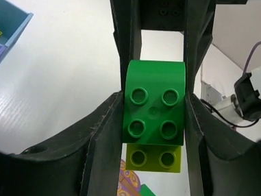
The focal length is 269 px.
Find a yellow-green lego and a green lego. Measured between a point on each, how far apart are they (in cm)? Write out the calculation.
Yellow-green lego: pixel (153, 158), depth ≈ 14.4 cm
Green lego: pixel (153, 101), depth ≈ 13.9 cm
Offset in the image plane ≈ 3.1 cm
Depth offset = 14.4 - 13.9 = 0.5 cm
Straight-line distance = sqrt(offset in the image plane^2 + depth offset^2) = sqrt(3.1^2 + 0.5^2) = 3.1 cm
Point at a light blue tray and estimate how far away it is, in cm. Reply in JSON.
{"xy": [12, 13], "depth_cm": 38.1}
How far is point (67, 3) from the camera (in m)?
0.550
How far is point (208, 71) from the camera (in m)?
0.772
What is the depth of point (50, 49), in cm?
46.1
